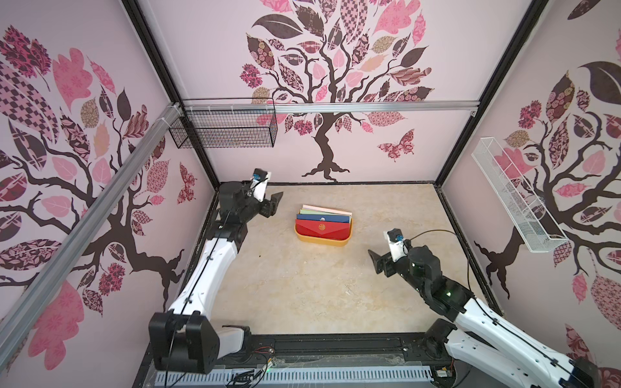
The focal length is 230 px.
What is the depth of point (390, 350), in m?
0.761
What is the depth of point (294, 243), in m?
1.011
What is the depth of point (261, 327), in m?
0.806
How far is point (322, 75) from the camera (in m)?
0.887
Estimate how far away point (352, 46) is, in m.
0.810
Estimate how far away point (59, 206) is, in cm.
51.3
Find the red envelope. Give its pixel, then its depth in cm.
(316, 229), 94.8 cm
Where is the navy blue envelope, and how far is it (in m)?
(333, 218), 0.985 m
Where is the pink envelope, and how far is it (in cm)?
(316, 209), 104.8 cm
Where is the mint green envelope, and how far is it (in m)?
(303, 211), 1.026 m
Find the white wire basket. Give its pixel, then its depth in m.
(528, 217), 0.760 m
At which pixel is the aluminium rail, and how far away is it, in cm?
(63, 262), 48.6 cm
